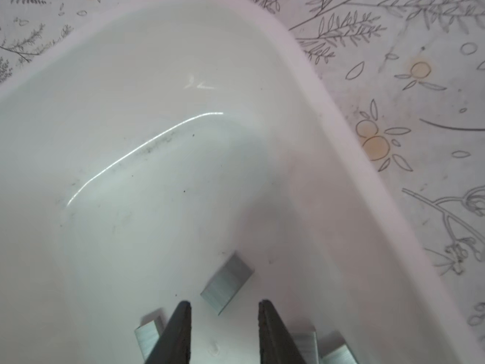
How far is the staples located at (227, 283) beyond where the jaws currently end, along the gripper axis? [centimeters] 2.6 cm
